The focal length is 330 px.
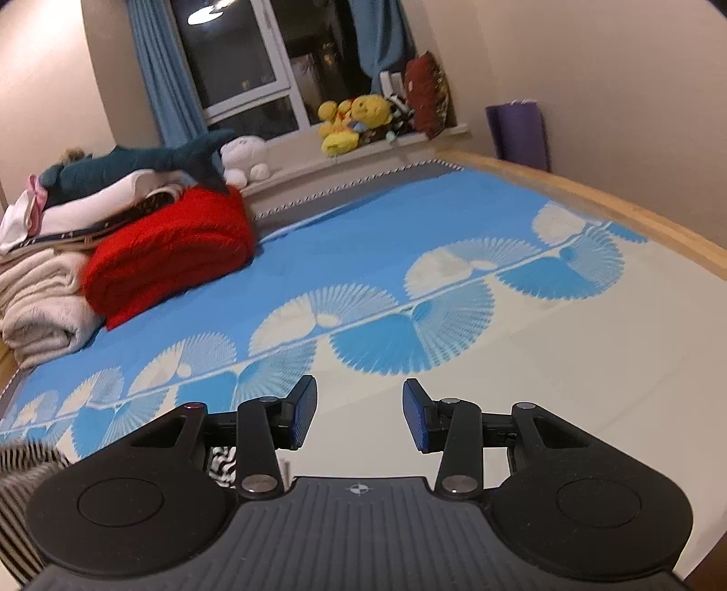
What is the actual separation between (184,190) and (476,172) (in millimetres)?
987

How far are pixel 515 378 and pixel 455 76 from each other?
1.339 m

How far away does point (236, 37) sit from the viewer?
1.588m

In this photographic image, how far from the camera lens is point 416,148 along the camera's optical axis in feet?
4.447

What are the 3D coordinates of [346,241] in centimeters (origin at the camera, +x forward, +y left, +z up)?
(87.1, 3.2, 16.1)

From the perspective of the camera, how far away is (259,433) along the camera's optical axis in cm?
7.5

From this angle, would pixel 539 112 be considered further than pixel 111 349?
Yes

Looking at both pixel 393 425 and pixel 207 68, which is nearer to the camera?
pixel 393 425

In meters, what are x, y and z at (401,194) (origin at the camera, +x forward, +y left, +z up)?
(1.081, -0.142, 0.360)

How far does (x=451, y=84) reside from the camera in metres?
1.190

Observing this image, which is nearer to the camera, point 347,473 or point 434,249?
point 347,473

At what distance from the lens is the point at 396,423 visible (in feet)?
1.218

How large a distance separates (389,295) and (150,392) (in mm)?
497

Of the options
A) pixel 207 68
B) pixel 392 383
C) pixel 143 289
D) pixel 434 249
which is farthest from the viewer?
pixel 207 68

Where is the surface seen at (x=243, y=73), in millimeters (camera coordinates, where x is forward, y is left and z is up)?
(1735, 742, 1484)

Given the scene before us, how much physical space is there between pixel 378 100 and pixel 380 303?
3.750 ft

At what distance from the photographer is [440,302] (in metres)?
0.537

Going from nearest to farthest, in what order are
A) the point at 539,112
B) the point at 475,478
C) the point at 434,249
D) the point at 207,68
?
1. the point at 475,478
2. the point at 434,249
3. the point at 539,112
4. the point at 207,68

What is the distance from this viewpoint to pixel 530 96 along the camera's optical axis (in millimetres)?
1030

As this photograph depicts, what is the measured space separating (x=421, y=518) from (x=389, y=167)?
1.473 meters

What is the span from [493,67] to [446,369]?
4.567ft

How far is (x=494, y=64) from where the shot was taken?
110.0cm

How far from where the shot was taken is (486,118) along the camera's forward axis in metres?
1.237
